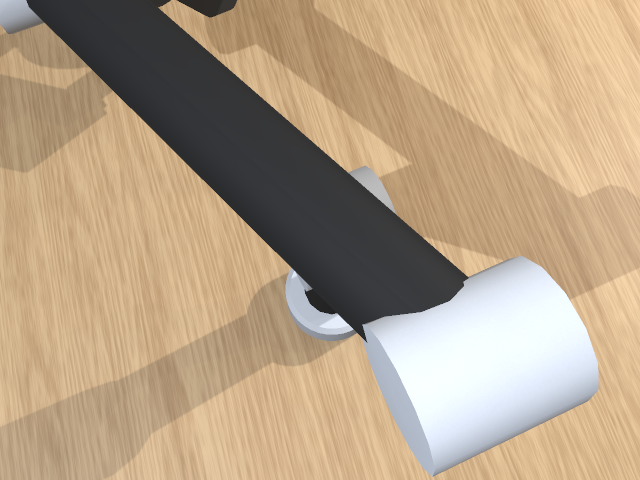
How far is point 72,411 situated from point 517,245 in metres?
0.399

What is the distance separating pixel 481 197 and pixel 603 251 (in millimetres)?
115

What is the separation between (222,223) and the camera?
577 mm

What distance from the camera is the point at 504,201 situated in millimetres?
585

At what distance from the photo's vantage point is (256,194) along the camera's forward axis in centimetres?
25.2

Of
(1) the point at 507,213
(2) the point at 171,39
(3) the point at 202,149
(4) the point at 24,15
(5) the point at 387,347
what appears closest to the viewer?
(5) the point at 387,347

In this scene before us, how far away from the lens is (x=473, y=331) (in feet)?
0.686

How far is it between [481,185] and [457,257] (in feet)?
0.242

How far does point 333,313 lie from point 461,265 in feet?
0.423

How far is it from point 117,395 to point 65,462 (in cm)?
6.3

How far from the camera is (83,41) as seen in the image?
0.300 meters

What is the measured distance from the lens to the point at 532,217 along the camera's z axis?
58.0cm

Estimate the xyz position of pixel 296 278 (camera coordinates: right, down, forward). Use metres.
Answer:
(-0.019, 0.031, 0.524)

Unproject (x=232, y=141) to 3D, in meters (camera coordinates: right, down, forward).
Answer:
(-0.035, -0.039, 0.258)

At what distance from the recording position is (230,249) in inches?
22.41

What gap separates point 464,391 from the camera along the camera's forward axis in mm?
203

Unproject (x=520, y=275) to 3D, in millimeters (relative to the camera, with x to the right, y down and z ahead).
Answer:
(68, 12, 221)

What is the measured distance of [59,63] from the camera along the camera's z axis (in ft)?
2.075

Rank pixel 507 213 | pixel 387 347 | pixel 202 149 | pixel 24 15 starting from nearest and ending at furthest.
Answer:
pixel 387 347, pixel 202 149, pixel 24 15, pixel 507 213

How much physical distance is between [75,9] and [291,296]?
0.923 ft

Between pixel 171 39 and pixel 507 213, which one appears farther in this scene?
pixel 507 213

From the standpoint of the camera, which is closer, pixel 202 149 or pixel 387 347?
pixel 387 347
